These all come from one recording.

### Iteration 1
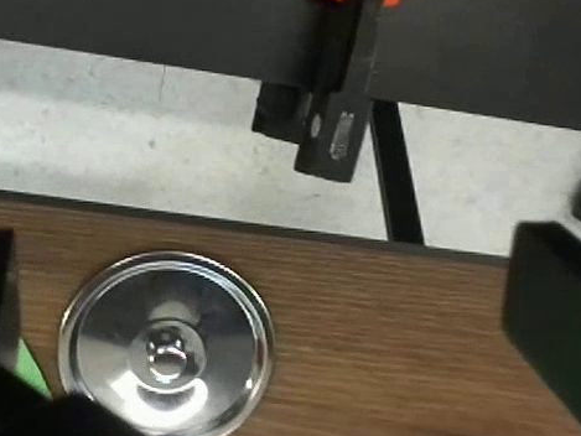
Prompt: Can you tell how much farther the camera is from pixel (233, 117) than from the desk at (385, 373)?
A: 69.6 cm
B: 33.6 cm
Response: A: 69.6 cm

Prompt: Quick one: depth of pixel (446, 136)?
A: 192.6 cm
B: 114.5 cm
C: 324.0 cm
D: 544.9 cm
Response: B: 114.5 cm

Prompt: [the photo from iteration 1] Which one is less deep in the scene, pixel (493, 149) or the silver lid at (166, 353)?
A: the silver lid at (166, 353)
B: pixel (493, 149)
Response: A: the silver lid at (166, 353)

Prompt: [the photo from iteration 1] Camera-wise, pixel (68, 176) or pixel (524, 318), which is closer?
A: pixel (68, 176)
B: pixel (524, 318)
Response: B: pixel (524, 318)


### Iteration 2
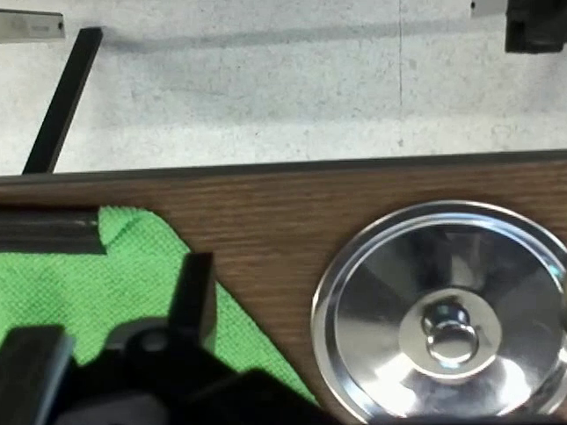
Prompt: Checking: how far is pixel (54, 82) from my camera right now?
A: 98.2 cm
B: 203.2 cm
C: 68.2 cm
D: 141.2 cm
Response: A: 98.2 cm

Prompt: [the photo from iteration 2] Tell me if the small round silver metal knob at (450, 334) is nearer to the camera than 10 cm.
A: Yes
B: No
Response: B: No

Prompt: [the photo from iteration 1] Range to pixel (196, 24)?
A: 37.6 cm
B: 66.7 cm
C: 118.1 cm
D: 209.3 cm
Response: A: 37.6 cm

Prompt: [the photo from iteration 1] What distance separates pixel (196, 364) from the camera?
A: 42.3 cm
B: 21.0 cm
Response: A: 42.3 cm

